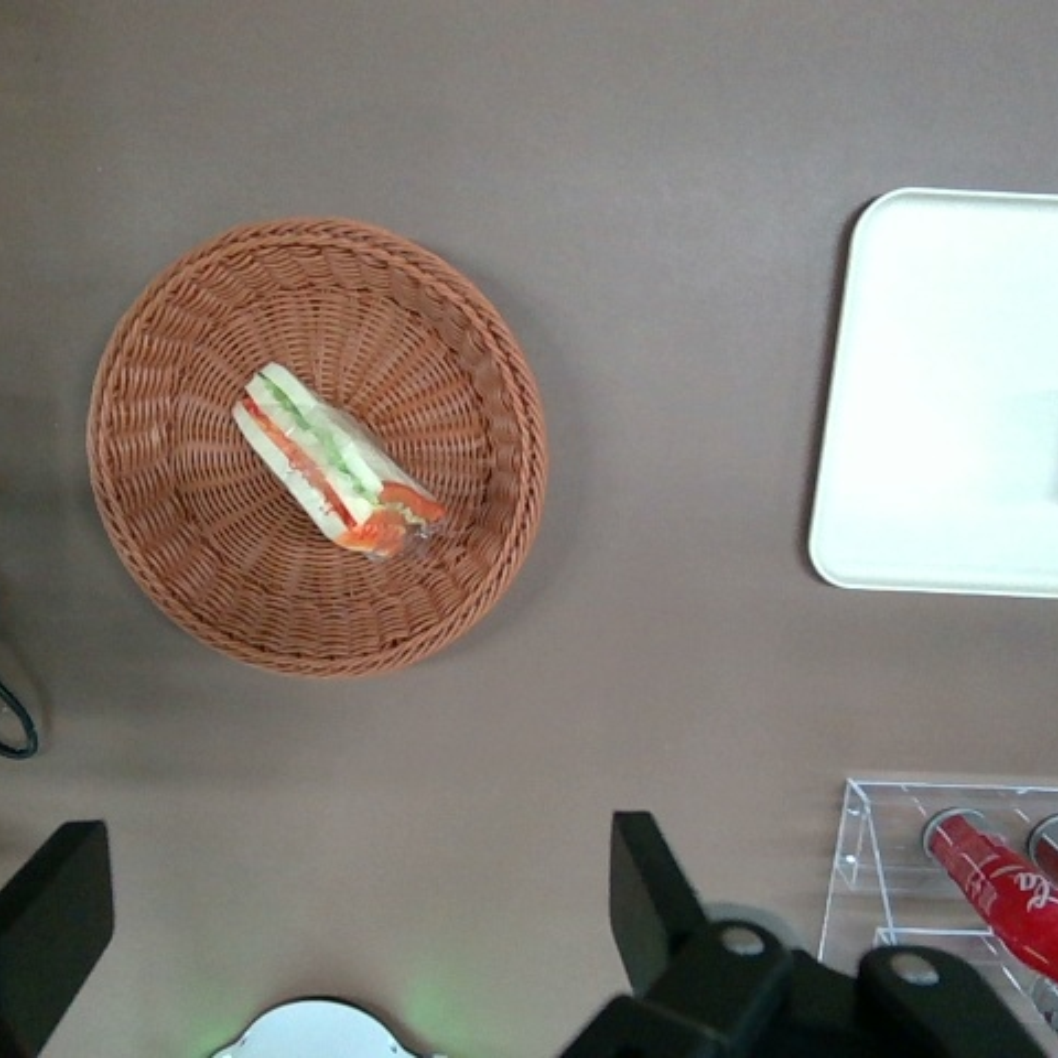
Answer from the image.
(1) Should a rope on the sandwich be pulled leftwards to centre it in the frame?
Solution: no
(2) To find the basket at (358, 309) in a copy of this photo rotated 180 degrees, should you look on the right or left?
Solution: right
